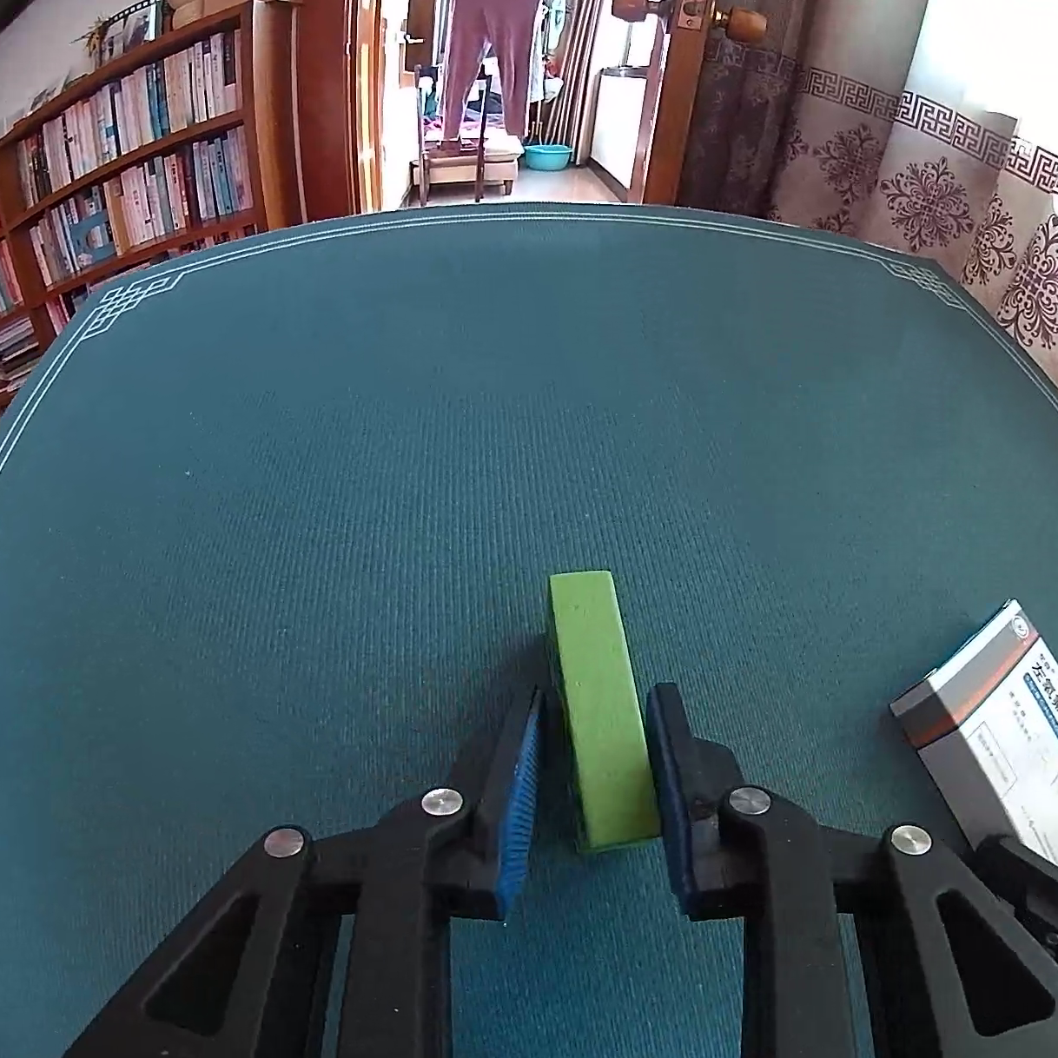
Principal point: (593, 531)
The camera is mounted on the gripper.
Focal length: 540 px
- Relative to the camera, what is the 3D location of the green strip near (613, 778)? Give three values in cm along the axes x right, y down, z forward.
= (0.2, 4.1, 9.6)
